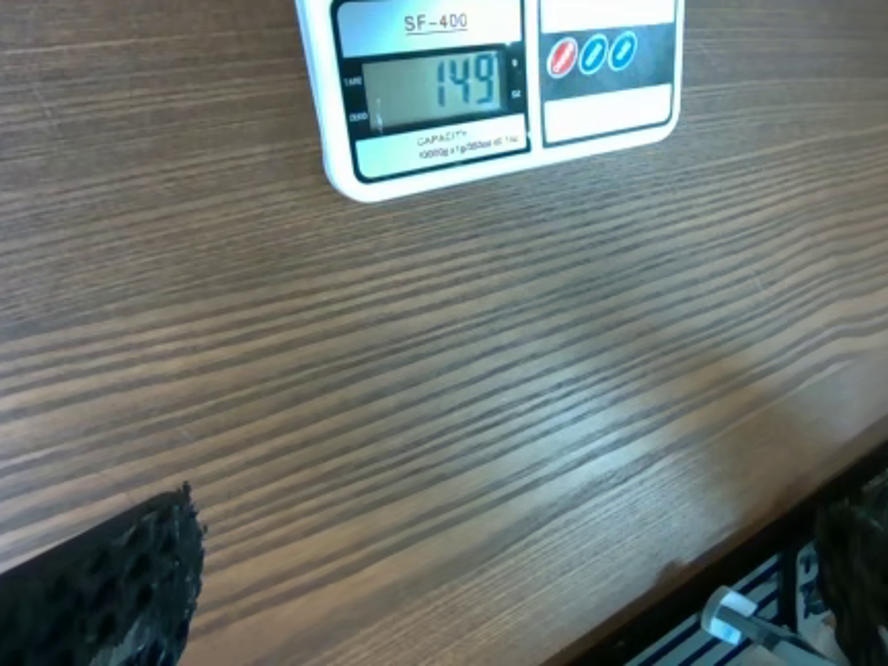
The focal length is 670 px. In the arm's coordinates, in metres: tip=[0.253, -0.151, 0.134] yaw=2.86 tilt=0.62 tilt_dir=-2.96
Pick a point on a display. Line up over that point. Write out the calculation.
Display: pixel (426, 89)
Going straight down, the gripper lands at: (278, 323)
Gap right in the image ~ 0.046 m
Gap up in the image ~ 0.076 m
Image right, in the arm's axes = (cos(yaw), sin(yaw)) = (cos(2.86), sin(2.86)) = (-0.961, 0.278)
Image up, in the arm's axes = (-sin(yaw), cos(yaw)) = (-0.278, -0.961)
Move = gap right * image right + gap up * image up = 0.046 * (-0.961, 0.278) + 0.076 * (-0.278, -0.961) = (-0.065, -0.060) m
Target = tip + move = (0.253, -0.151) + (-0.065, -0.060) = (0.188, -0.211) m
Length of the move = sqrt((-0.065)**2 + (-0.060)**2) = 0.088 m
Lined up to begin with (within 0.02 m)? 0.088 >= 0.02, so no
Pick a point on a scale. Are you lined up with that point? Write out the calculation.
Scale: pixel (494, 35)
Going straight down, the gripper lands at: (278, 323)
Gap right in the image ~ 0.070 m
Gap up in the image ~ 0.094 m
Image right, in the arm's axes = (cos(yaw), sin(yaw)) = (cos(2.86), sin(2.86)) = (-0.961, 0.278)
Image up, in the arm's axes = (-sin(yaw), cos(yaw)) = (-0.278, -0.961)
Move = gap right * image right + gap up * image up = 0.070 * (-0.961, 0.278) + 0.094 * (-0.278, -0.961) = (-0.093, -0.071) m
Target = tip + move = (0.253, -0.151) + (-0.093, -0.071) = (0.160, -0.222) m
Length of the move = sqrt((-0.093)**2 + (-0.071)**2) = 0.117 m
Lined up (within 0.02 m)? 0.117 >= 0.02, so no
